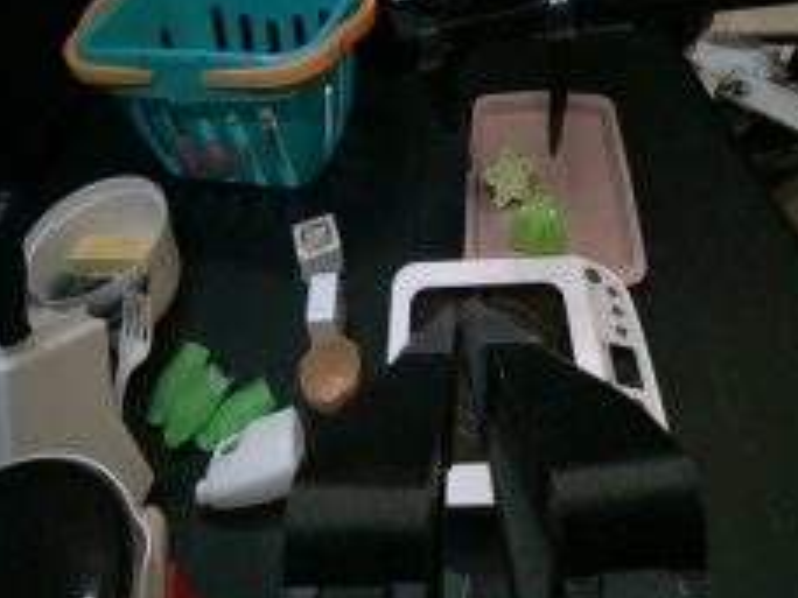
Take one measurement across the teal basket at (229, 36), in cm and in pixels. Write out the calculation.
Physical size ≈ 23.8 cm
Opposite edges: (64, 47), (350, 71)
Size in the image = sqrt((350 - 64)^2 + (71 - 47)^2) = 287 px
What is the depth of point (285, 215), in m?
0.489
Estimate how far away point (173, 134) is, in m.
0.477
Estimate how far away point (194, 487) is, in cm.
34.6
